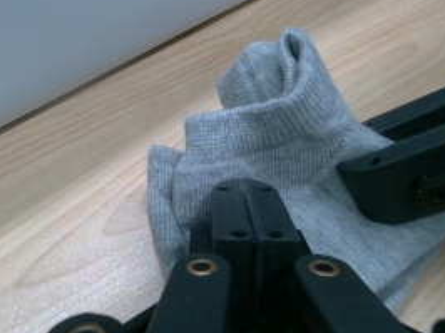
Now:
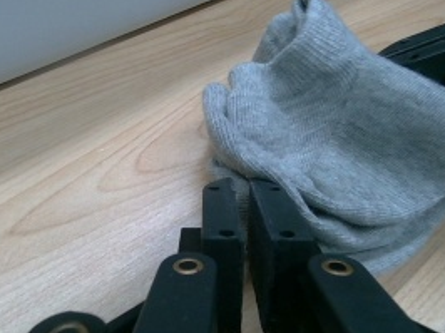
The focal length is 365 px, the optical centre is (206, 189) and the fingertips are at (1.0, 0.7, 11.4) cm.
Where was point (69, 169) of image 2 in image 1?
[75, 212]
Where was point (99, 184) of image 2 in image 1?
[106, 227]
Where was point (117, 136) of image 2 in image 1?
[124, 172]
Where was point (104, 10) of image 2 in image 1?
[106, 40]
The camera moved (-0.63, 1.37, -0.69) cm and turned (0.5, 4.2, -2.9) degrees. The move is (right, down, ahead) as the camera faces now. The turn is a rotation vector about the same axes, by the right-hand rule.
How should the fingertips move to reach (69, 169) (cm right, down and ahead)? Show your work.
Same point in image 1: (75, 212)
Lens distortion: small
Corrected for the turn = (75, 212) rotated by (-0.5, -4.2, 2.9) degrees = (43, 208)
Disparity in y = 208 - 169 = 39 px
Pixels from centre = 208 - 189 = 19 px
Depth = (focal length * move down - pixels from centre * move ahead) / disparity = (365 * 1.37 - 19 * (-0.69)) / 39 = (500.05 - (-13.11)) / 39 = 513.16 / 39 = 13.2 cm
Right of the camera = (x - centre x) * depth / focal length = (69 - 206) * 13.2 / 365 = -5.0 cm
Down from the camera = (y - centre y) * depth / focal length = (169 - 189) * 13.2 / 365 = -0.7 cm
From the fingertips = (right, down, depth) - fingertips = (-5.0, -0.7, 13.2) - (1.0, 0.7, 11.4) = (-6.0, -1.4, 1.8) cm
If I closed now, would that point be between the fingertips? no
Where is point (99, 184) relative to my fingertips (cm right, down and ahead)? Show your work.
Same point in image 1: (106, 227)
Lens distortion: small
Corrected for the turn = (106, 227) rotated by (-0.5, -4.2, 2.9) degrees = (75, 225)
Disparity in y = 225 - 184 = 41 px
Pixels from centre = 225 - 189 = 36 px
Depth = (focal length * move down - pixels from centre * move ahead) / disparity = (365 * 1.37 - 36 * (-0.69)) / 41 = (500.05 - (-24.84)) / 41 = 524.89 / 41 = 12.8 cm
Right of the camera = (x - centre x) * depth / focal length = (99 - 206) * 12.8 / 365 = -3.8 cm
Down from the camera = (y - centre y) * depth / focal length = (184 - 189) * 12.8 / 365 = -0.2 cm
From the fingertips = (right, down, depth) - fingertips = (-3.8, -0.2, 12.8) - (1.0, 0.7, 11.4) = (-4.8, -0.9, 1.4) cm
If I closed now, would that point be between the fingertips? no
